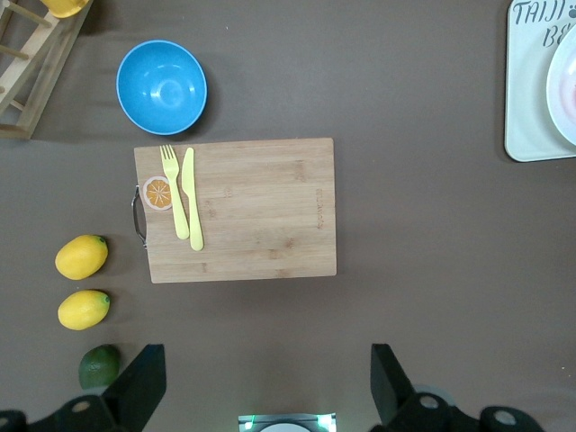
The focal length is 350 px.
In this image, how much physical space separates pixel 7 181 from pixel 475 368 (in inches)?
35.91

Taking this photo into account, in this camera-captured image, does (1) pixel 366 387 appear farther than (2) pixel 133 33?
Yes

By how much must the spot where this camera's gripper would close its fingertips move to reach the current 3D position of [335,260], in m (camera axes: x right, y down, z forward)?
(0.088, 0.009, 0.446)

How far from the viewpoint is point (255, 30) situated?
54.5 centimetres

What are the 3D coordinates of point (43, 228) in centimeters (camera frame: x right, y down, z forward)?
(-43.3, 1.4, 60.5)

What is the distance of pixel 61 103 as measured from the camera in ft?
1.850

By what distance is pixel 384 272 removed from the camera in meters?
0.627

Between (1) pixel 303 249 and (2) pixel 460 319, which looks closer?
(1) pixel 303 249

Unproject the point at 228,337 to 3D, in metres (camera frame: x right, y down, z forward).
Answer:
(-0.117, 0.219, 0.650)

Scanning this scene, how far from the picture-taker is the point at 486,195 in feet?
1.968

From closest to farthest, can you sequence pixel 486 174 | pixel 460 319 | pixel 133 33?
pixel 133 33 < pixel 486 174 < pixel 460 319

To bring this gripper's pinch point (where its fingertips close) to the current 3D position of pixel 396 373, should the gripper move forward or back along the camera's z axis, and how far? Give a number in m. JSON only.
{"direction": "back", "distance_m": 0.042}

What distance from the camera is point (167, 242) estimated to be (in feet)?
1.980

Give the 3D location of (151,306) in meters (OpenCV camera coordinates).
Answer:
(-0.255, 0.159, 0.636)

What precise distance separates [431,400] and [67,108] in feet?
2.167

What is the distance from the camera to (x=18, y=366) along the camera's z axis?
0.659 meters

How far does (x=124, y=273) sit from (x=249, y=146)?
0.321 m

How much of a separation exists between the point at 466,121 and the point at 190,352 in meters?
0.640

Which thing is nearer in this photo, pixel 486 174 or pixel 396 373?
pixel 396 373

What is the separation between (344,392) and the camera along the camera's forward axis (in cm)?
67.5

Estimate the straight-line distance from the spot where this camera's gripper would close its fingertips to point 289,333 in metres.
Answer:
0.507

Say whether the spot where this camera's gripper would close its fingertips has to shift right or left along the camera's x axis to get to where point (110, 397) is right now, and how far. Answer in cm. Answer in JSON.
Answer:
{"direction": "left", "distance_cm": 4.9}

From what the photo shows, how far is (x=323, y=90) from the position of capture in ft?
1.851

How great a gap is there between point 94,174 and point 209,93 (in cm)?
24.0

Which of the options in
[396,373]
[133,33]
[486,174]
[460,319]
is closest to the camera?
[396,373]

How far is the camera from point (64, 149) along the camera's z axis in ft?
1.899

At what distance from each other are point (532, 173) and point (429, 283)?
0.256m
